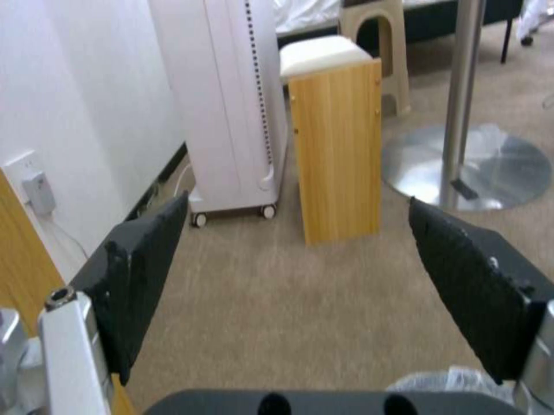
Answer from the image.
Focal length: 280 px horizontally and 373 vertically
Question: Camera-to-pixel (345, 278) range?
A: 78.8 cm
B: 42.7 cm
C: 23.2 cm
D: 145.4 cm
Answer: A

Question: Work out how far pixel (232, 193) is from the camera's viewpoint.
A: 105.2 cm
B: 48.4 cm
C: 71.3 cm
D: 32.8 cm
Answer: A

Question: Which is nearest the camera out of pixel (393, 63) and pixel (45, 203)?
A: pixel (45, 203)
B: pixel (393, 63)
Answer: A

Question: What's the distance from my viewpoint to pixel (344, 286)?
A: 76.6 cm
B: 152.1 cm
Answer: A

